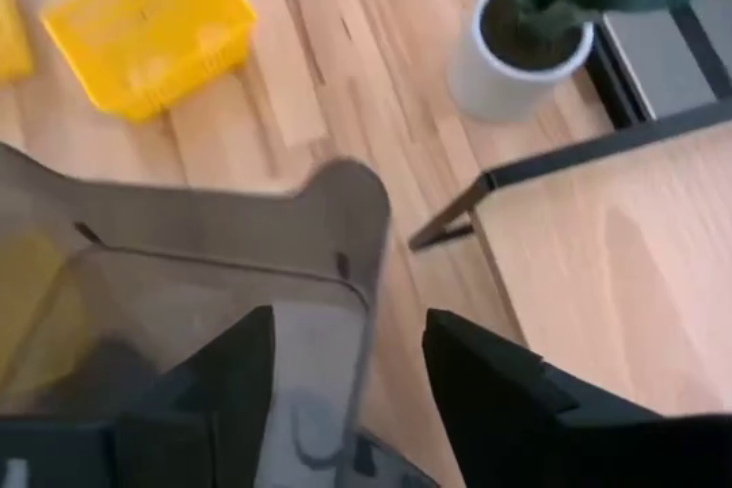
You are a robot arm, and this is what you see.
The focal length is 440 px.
Say whether the arm needs to shift left or right to align with the yellow basket at 145,48. Tell me briefly.
Answer: Hmm, left.
How far should the end effector advance along its axis to be level with the yellow basket at 145,48? Answer in centimeters. Tell me briefly.
Answer: 36.3 centimeters more.
In the camera on the hand, the yellow basket at 145,48 is how much up or down from the gripper center line? Answer in centimeters. Tell me briefly.
Answer: Go 8.7 centimeters up.
